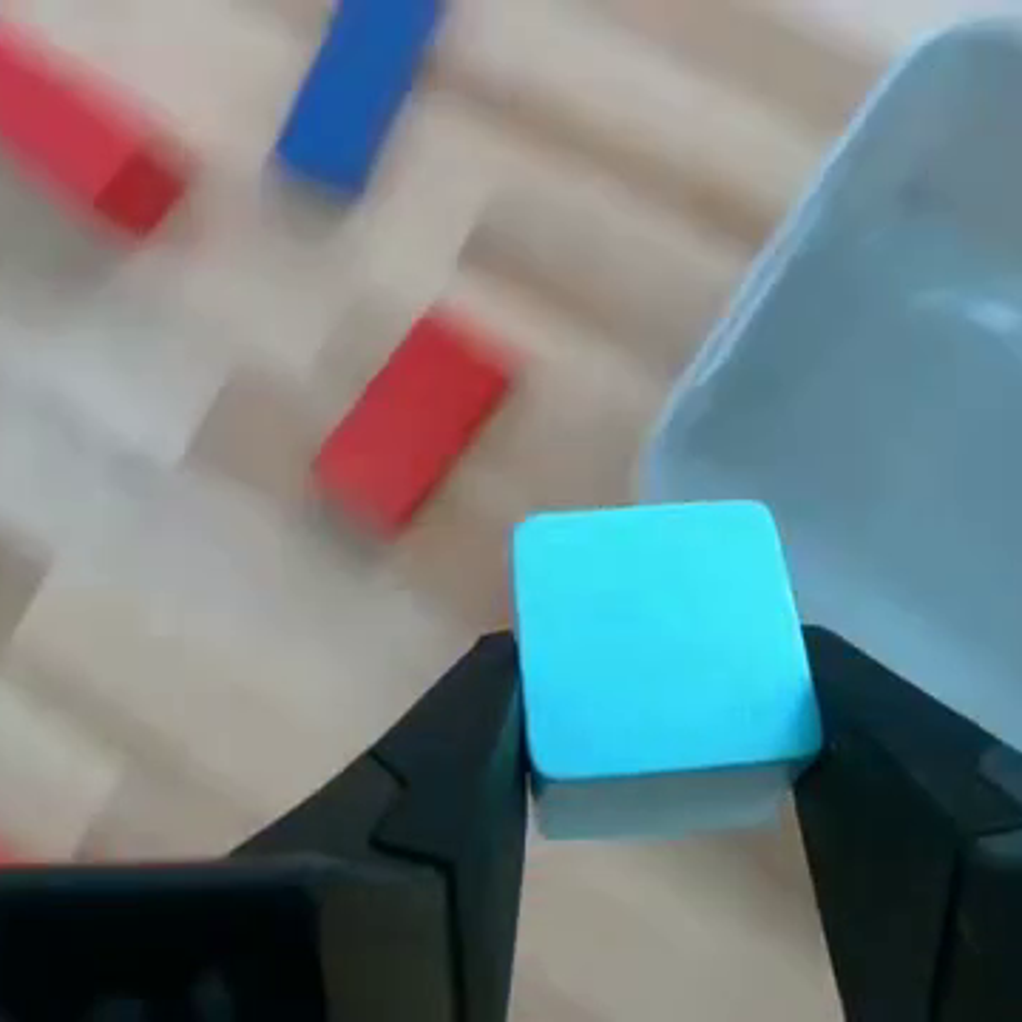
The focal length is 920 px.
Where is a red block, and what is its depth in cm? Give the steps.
Position in the image: (66, 126)
Opposite edges: (30, 172), (95, 83)
Size in the image = sqrt((95 - 30)**2 + (172 - 83)**2) = 110 px
Actual size ~ 3.1 cm
Depth = focal length * actual size / size in the image = 920 * 3.1 / 110 = 25.9 cm
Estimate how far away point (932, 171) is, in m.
0.250
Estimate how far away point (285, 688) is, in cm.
27.4
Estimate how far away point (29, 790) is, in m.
0.274
